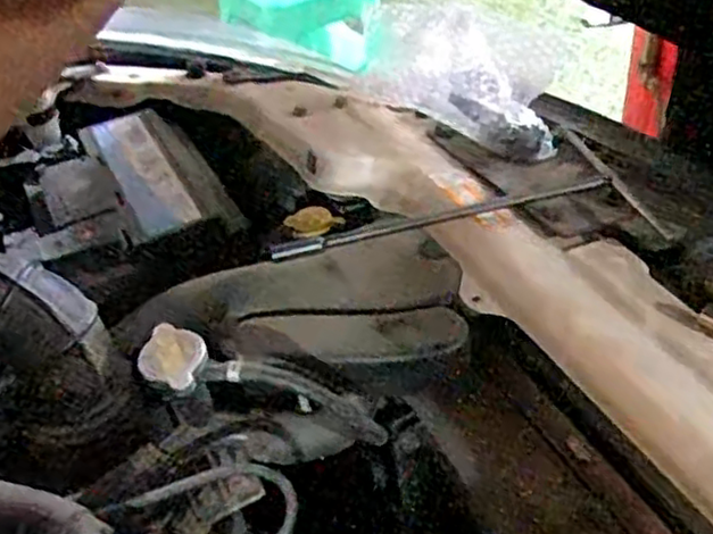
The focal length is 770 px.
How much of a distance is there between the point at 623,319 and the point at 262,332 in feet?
0.874

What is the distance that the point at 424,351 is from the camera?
0.595 meters

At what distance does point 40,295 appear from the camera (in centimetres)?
53.4

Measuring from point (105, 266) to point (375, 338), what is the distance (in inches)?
9.57

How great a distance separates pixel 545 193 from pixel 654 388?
0.225 m

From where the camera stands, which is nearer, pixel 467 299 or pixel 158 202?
pixel 467 299

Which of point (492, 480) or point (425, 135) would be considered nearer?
point (492, 480)

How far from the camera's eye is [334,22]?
1.871 metres

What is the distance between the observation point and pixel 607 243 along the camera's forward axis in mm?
582

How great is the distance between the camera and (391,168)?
2.372 feet

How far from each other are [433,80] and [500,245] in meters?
0.224

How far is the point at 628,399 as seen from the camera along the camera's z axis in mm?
492

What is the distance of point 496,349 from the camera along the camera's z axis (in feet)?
1.939

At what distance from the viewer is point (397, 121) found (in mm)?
775

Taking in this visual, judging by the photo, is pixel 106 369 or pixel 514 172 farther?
pixel 514 172

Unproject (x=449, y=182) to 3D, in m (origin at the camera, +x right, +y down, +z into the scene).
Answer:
(0.084, -0.076, 0.680)

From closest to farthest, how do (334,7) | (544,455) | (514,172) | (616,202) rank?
(544,455)
(616,202)
(514,172)
(334,7)

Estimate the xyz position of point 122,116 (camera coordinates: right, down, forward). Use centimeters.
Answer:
(-24.8, -16.1, 83.4)

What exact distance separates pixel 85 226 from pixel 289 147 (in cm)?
20.9

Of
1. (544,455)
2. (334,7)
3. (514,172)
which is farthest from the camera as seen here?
(334,7)

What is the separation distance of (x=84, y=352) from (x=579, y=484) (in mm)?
357

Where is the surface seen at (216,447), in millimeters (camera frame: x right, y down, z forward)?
(-98, 128, 554)

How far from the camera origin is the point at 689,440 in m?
0.462
